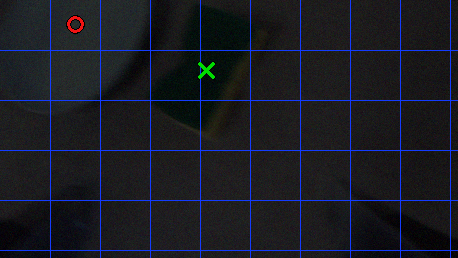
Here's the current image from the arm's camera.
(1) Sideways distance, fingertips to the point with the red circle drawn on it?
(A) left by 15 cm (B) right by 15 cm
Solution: A
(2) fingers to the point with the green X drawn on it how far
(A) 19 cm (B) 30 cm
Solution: A
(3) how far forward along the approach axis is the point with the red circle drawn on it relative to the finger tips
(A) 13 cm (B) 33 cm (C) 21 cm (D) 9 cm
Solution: B
